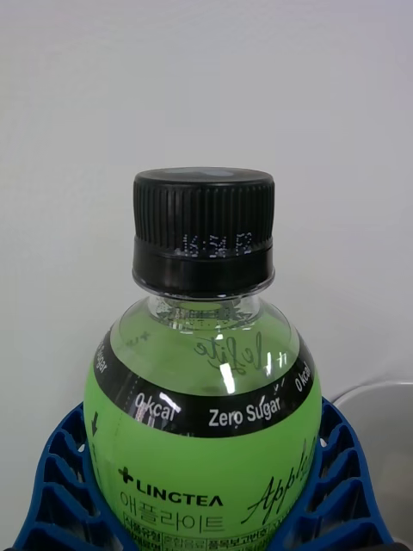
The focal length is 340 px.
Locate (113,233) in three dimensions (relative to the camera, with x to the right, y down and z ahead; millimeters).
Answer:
(-53, -25, 194)

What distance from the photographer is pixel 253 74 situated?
0.21 m

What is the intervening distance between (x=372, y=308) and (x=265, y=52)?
0.762 feet

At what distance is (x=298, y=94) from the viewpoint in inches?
8.64

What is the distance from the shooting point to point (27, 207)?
0.581 feet

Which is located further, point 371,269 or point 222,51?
point 371,269

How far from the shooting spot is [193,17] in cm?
18.6

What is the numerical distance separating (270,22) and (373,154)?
0.396 feet

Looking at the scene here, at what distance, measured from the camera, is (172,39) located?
0.607 ft

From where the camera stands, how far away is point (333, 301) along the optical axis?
28.6cm

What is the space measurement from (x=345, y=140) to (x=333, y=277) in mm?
105

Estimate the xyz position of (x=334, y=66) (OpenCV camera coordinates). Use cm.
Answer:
(8.7, -14.1, 22.5)

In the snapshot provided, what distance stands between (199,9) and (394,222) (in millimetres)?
219

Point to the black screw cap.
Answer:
(203, 228)

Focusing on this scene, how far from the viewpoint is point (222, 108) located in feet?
0.67

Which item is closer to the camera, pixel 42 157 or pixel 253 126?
pixel 42 157

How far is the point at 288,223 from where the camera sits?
0.24 metres

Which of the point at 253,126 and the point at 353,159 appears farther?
the point at 353,159
